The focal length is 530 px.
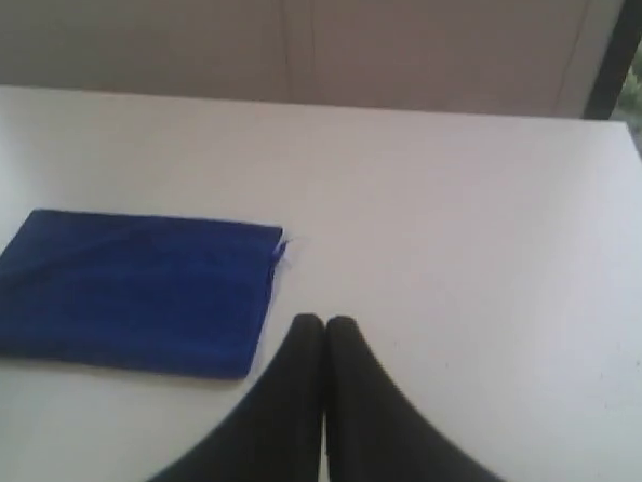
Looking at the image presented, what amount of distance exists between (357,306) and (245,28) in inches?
29.51

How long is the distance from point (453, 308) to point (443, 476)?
47.2cm

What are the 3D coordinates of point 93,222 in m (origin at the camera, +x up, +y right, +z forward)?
(0.022, -0.262, 0.618)

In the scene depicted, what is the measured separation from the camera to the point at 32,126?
2.512 feet

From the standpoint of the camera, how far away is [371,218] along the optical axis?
0.610 metres

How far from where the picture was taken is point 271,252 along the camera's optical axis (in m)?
0.568

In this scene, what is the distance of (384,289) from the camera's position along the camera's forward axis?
1.767 ft

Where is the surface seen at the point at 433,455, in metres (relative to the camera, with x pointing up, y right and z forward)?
(-0.027, 0.014, 0.069)

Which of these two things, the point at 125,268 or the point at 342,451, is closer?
the point at 342,451

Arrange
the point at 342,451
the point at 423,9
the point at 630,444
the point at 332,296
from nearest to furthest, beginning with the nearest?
the point at 342,451 < the point at 630,444 < the point at 332,296 < the point at 423,9

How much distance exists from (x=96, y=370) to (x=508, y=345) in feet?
1.219

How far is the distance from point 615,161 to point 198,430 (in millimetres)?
572

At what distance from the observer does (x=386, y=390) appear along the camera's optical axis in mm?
86

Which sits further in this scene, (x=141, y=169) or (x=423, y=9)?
(x=423, y=9)

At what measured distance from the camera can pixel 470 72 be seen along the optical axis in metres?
1.081

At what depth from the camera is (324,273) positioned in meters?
0.556

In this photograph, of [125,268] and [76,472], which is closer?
[76,472]

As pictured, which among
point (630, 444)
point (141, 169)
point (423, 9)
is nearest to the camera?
point (630, 444)

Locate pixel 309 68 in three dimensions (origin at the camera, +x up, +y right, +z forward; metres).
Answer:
(0.364, -0.024, 1.111)

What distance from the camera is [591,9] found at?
0.971 meters

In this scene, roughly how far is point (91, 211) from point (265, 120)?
0.265 meters

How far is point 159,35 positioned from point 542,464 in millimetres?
1025

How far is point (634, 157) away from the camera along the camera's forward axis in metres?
0.665
